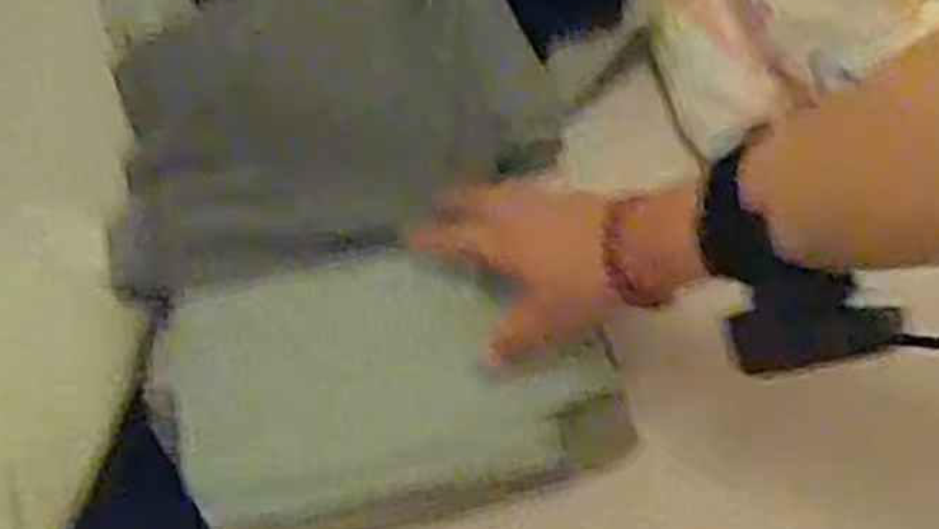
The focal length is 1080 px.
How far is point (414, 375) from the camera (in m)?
0.562
